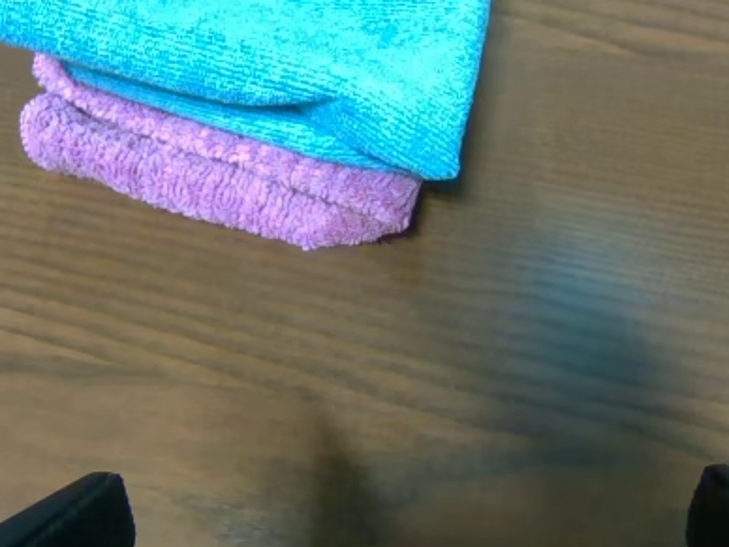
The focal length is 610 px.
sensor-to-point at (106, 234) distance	232 mm
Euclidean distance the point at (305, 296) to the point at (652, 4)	218 mm
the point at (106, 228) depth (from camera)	233 mm
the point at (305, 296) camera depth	213 mm
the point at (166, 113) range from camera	214 mm
